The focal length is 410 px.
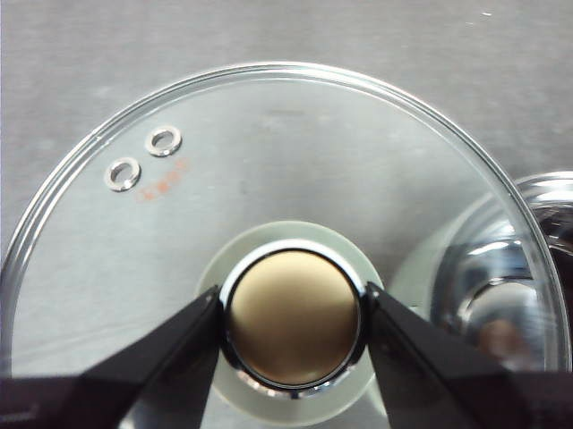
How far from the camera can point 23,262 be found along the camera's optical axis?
0.172 metres

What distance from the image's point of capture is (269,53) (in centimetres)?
50.7

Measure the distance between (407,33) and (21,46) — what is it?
1.601ft

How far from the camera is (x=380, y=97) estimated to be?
0.683 ft

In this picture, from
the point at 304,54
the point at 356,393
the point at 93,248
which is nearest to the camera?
the point at 356,393

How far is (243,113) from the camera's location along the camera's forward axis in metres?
0.414

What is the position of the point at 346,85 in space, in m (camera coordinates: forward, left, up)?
(0.211, -0.027, 0.067)

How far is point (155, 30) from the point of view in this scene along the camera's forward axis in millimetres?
521

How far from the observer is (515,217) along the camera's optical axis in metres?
0.187

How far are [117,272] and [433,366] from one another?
38.2 cm

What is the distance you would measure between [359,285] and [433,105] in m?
0.413

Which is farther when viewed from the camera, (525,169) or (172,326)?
(525,169)

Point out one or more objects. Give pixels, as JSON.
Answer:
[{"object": "glass lid", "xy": [269, 197]}]

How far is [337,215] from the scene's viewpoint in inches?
16.81

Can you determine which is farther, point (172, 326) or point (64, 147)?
point (64, 147)

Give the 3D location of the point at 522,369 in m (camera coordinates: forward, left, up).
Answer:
(0.268, -0.150, -0.102)

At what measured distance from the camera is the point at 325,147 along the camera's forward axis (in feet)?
1.455

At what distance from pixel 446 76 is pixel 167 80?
33.4cm
